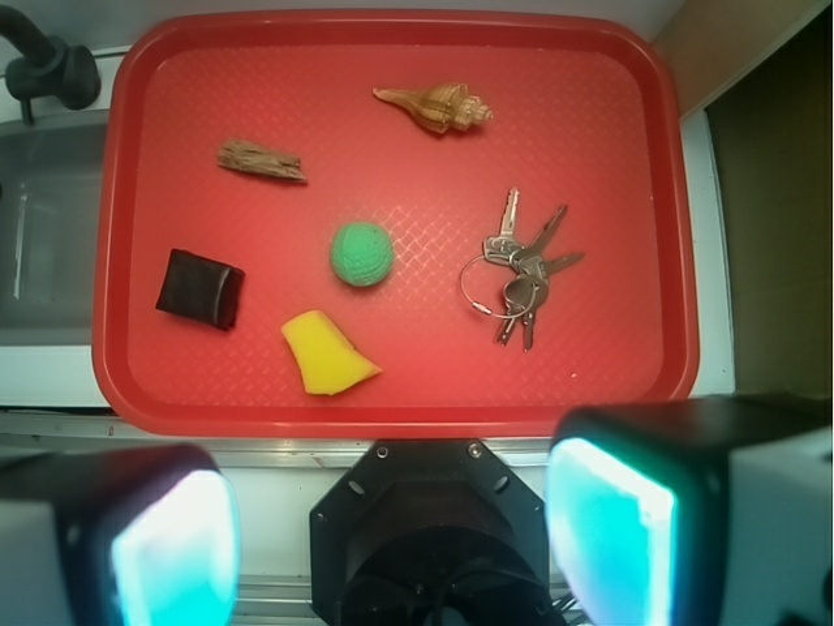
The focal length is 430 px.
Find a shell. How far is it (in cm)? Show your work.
Position in the image: (442, 107)
Edge pixels: (431, 87), (434, 131)
Size in pixels = √((434 - 431)² + (131 - 87)²) = 44 px
True size ≈ 3.1 cm
Depth = focal length · true size / size in pixels = 430 · 3.1 / 44 = 30.3 cm
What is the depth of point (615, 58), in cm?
30.1
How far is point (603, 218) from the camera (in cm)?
29.4
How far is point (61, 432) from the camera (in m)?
0.290
